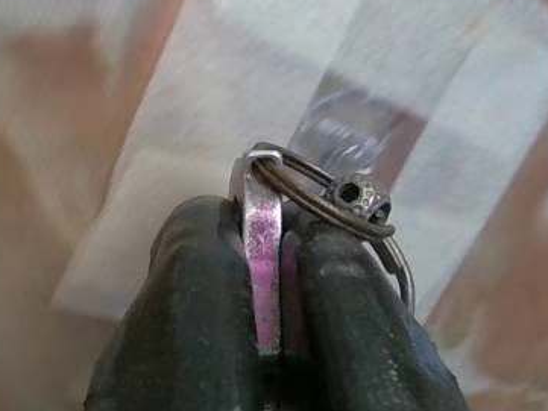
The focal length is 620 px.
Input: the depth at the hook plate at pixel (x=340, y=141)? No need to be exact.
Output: 5 inches
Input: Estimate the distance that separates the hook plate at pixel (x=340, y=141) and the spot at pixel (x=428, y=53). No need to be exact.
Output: 1 inch
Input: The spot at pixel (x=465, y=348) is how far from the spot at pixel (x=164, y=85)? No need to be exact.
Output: 5 inches
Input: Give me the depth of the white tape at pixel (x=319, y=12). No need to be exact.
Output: 5 inches
